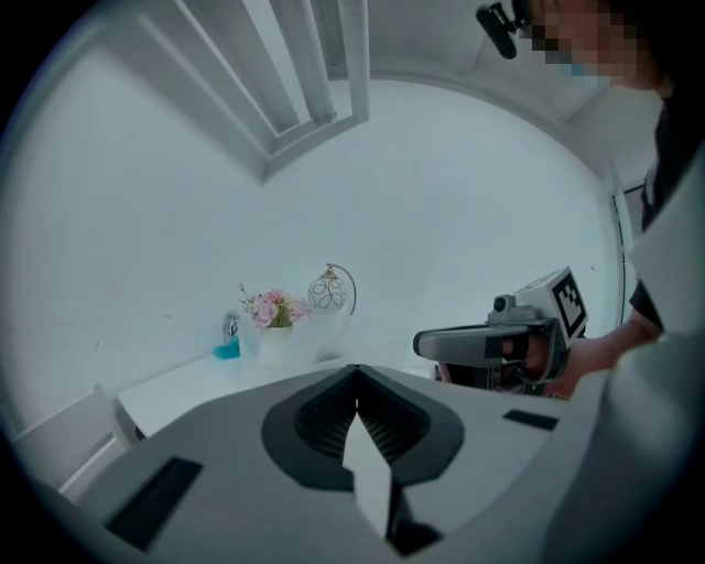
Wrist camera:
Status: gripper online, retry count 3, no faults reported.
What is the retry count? The retry count is 3.
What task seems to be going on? A person seems to be operating hand-held grippers near a white table, but the exact task isn't clear.
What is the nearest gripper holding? It doesn't appear to be holding anything.
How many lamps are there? There is one lamp.
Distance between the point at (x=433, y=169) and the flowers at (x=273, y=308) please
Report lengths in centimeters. 86.9 cm.
